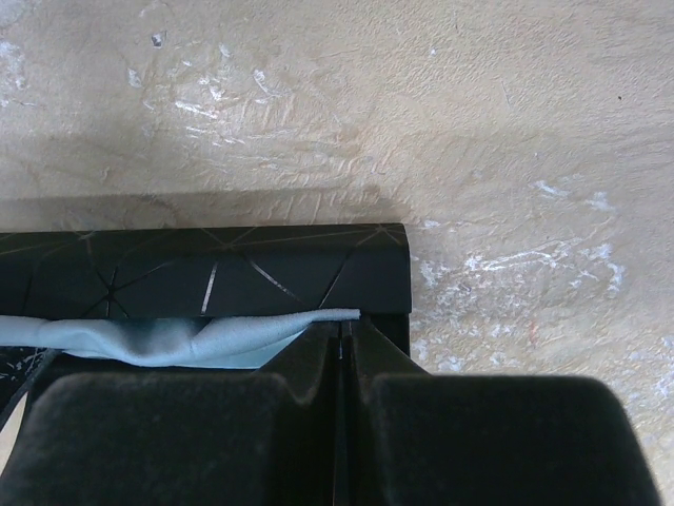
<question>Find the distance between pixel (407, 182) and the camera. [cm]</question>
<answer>13.4 centimetres</answer>
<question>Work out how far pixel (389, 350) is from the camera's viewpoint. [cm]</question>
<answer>9.3 centimetres</answer>
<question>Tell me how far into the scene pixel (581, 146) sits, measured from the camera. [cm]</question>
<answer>12.6 centimetres</answer>
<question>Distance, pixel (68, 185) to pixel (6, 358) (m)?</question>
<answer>0.063 metres</answer>
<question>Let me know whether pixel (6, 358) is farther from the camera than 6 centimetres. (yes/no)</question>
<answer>yes</answer>
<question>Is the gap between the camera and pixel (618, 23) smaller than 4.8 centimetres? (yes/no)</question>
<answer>no</answer>
